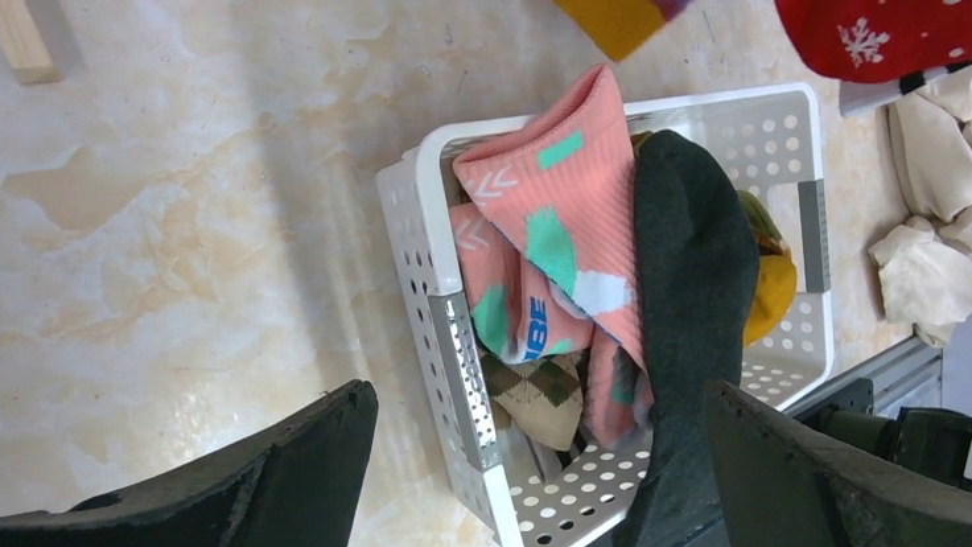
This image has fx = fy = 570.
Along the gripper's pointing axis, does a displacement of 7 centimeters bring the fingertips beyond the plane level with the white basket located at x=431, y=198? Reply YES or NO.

NO

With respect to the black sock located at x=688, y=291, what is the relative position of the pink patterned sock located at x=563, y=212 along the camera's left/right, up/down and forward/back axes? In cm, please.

left by 6.6 centimeters, up by 3.7 centimeters, back by 2.0 centimeters

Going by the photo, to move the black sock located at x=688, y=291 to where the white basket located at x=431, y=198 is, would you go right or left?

left

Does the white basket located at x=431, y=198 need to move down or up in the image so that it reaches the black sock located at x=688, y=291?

down

